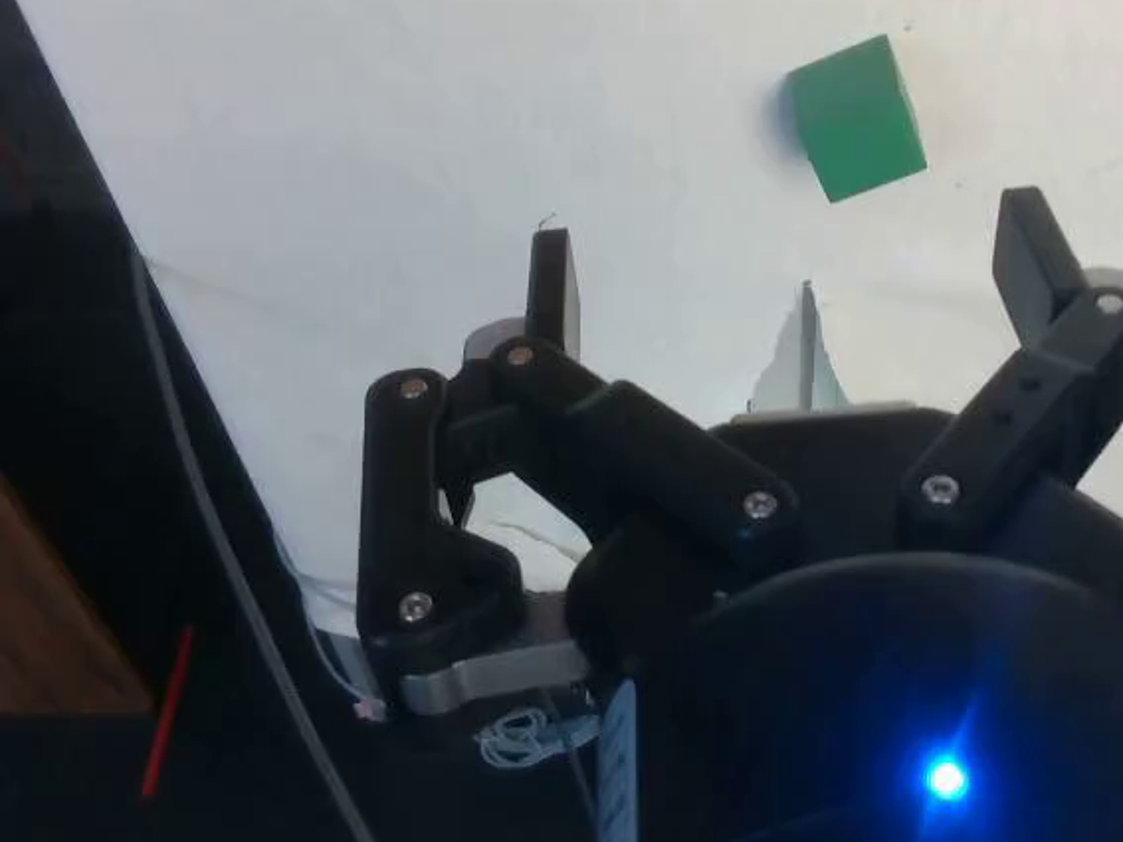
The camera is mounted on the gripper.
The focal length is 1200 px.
Q: Could a parallel gripper set to 6 cm close around the cube at (852, 109)? Write 1 for yes and 0 for no.
A: 1
Q: Find the distance between the cube at (852, 109) and the camera.
A: 56.3 cm
